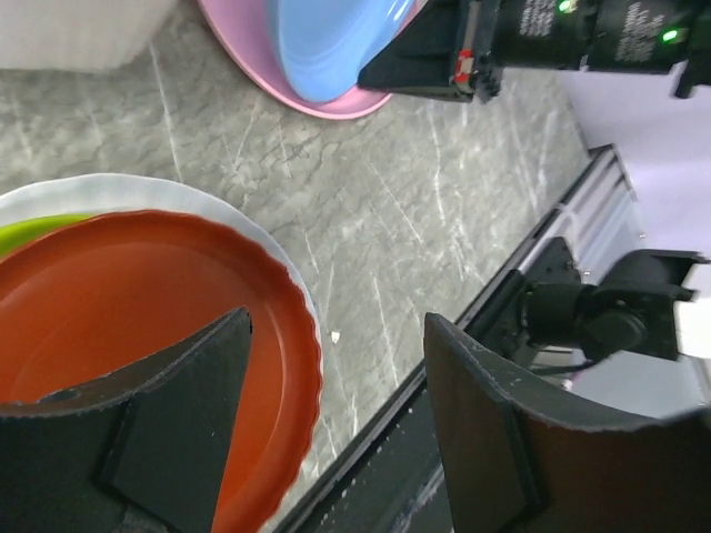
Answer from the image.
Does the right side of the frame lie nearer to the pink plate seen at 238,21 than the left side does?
No
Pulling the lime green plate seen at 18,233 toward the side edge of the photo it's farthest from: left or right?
Right
